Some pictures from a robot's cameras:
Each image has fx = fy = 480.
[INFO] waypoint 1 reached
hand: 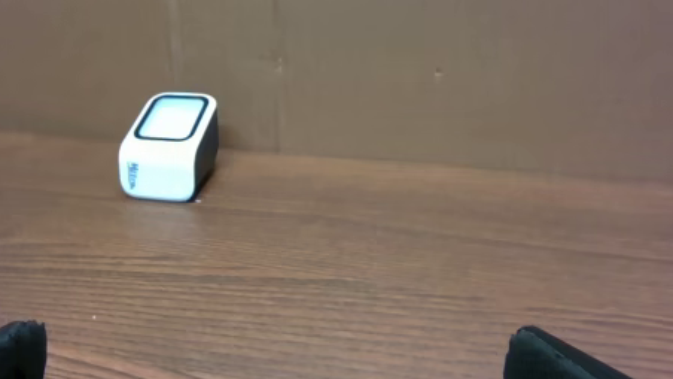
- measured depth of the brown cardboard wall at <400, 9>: 0.554 m
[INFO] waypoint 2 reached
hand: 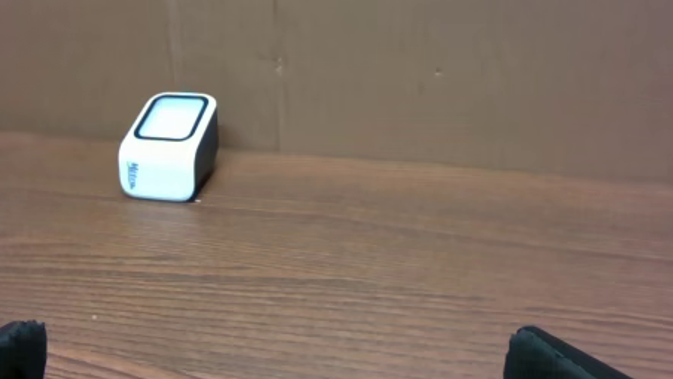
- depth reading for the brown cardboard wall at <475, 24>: 0.552 m
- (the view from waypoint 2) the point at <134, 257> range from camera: 0.427 m
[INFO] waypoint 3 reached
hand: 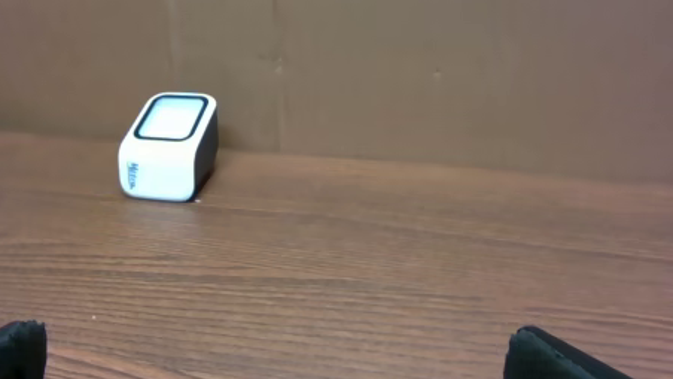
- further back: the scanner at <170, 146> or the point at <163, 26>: the point at <163, 26>
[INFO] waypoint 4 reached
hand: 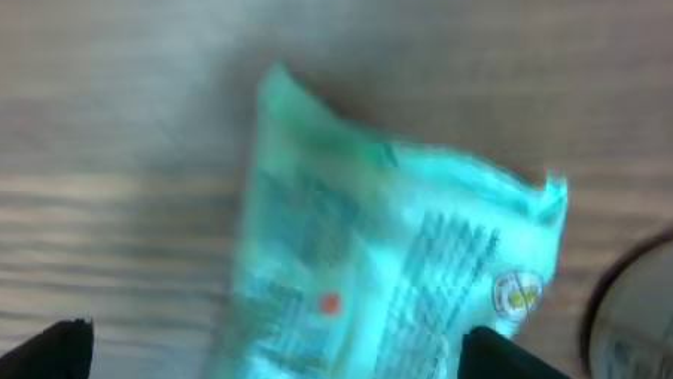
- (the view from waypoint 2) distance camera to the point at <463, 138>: 0.613 m
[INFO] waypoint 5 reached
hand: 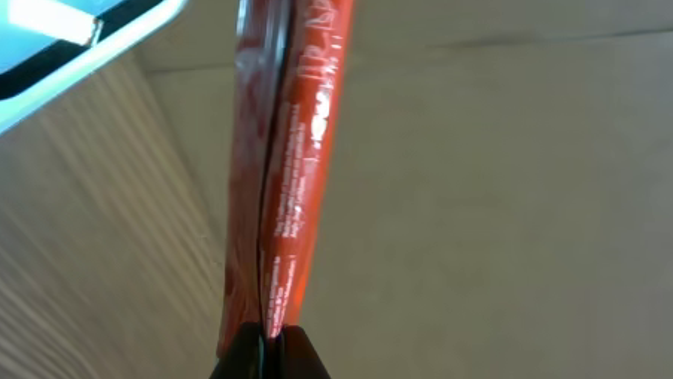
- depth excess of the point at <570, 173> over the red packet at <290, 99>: 0.165 m
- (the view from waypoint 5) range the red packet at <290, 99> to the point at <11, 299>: 0.174 m
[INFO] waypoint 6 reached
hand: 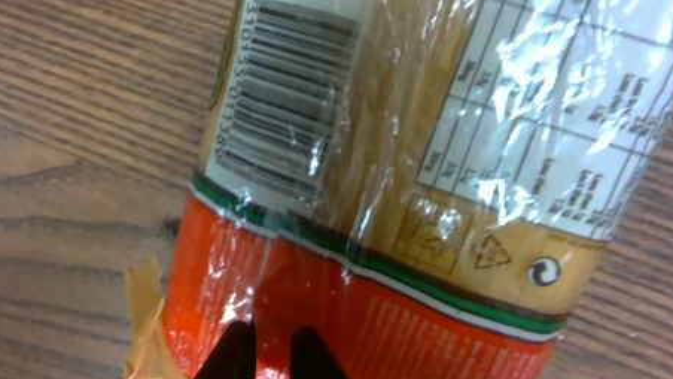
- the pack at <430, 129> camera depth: 0.079 m
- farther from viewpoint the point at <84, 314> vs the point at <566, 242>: the point at <84, 314>
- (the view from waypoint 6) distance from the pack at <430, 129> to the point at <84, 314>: 0.120 m
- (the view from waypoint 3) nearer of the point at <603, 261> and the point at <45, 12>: the point at <603, 261>
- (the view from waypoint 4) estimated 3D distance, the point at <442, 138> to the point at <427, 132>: 0.004 m
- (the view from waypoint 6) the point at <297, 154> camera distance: 0.087 m
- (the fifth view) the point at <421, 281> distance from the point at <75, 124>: 0.235 m
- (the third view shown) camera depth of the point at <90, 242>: 0.443 m
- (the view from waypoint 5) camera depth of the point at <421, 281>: 0.335 m
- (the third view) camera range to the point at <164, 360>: 0.324 m
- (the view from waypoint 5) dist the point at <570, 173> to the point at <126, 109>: 0.229 m
